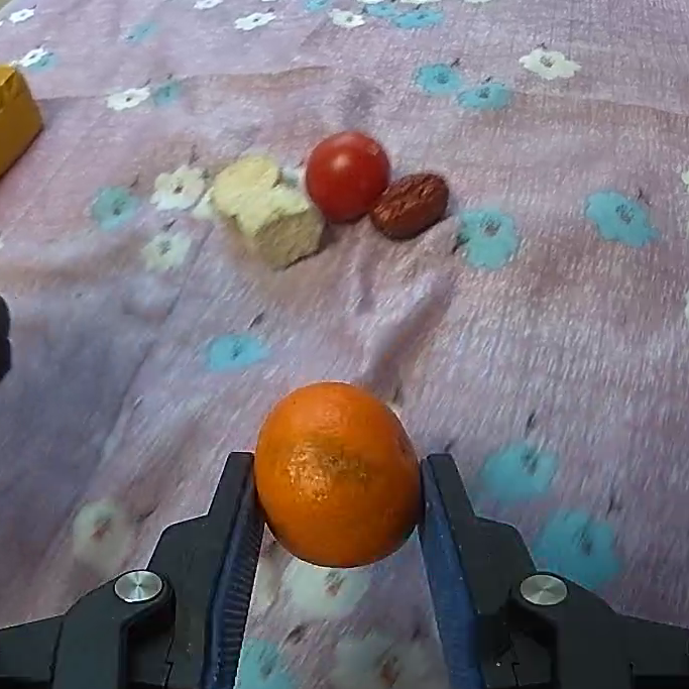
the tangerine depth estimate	10.2 cm
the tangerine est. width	2.9 cm
